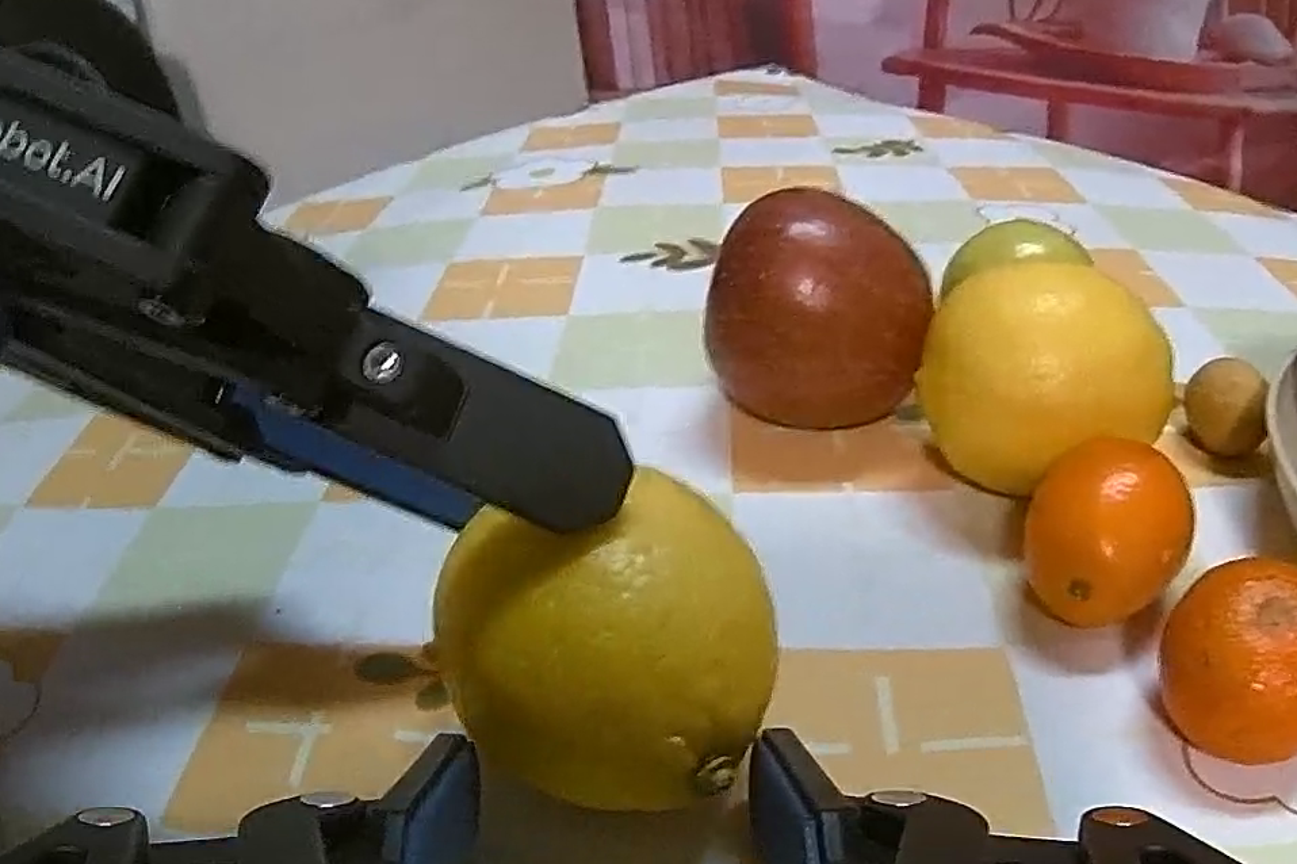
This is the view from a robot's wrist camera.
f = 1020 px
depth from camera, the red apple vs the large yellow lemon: farther
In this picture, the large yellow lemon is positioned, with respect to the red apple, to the left.
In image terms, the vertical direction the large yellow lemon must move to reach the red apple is up.
